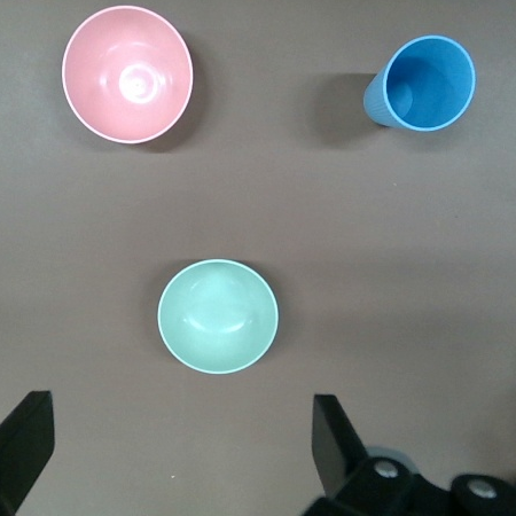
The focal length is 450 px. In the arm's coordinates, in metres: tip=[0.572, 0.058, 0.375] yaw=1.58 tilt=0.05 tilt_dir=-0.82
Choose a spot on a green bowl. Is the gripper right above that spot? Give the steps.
Green bowl: pixel (217, 310)
Where the gripper would land: (216, 244)
Offset right in the picture ≈ 0.001 m
Offset up in the picture ≈ -0.082 m
Picture right, in the arm's axes = (cos(yaw), sin(yaw)) = (cos(1.58), sin(1.58)) = (-0.009, 1.000)
Picture up, in the arm's axes = (-sin(yaw), cos(yaw)) = (-1.000, -0.009)
Move = offset right * picture right + offset up * picture up = 0.001 * (-0.009, 1.000) + (-0.082) * (-1.000, -0.009) = (0.082, 0.002) m
Target = tip + move = (0.572, 0.058) + (0.082, 0.002) = (0.654, 0.060) m
Distance to move = sqrt(0.082^2 + 0.002^2) = 0.082 m
Lined up (within 0.02 m)? 0.082 >= 0.02, so no
